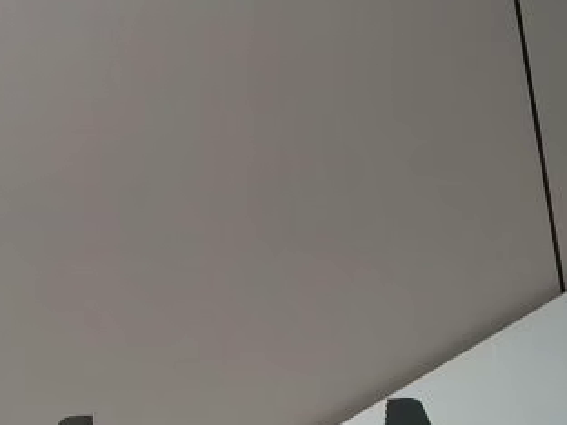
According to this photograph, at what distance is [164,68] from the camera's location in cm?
37.3

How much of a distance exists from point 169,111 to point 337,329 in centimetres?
18.0

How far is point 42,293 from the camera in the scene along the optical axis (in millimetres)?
360

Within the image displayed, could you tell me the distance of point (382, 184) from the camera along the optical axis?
46.2 cm

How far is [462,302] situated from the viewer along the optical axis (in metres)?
0.517

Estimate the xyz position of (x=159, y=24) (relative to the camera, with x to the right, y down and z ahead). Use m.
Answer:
(-0.065, -0.099, 0.368)

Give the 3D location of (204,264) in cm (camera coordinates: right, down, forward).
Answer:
(-4.5, 2.9, 40.6)

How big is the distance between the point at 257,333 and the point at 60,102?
7.09 inches

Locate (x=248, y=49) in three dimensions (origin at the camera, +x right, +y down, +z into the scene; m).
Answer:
(-0.020, -0.091, 0.397)

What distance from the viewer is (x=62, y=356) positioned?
372 millimetres

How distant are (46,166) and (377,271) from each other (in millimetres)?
225

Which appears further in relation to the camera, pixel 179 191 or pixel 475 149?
pixel 475 149

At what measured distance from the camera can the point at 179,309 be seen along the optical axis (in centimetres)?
40.3

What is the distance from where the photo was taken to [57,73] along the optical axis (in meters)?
0.344

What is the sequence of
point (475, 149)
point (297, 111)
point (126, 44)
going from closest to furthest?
point (126, 44), point (297, 111), point (475, 149)

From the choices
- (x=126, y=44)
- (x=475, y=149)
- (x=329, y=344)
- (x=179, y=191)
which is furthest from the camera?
(x=475, y=149)

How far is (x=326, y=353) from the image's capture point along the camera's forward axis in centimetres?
46.3

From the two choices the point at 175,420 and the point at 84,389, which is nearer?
the point at 84,389

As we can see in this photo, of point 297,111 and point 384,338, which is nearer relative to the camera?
point 297,111

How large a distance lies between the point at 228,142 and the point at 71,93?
9.3 cm

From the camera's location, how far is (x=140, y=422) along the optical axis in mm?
402

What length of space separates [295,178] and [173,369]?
0.131 metres

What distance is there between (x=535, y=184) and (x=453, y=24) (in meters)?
0.138
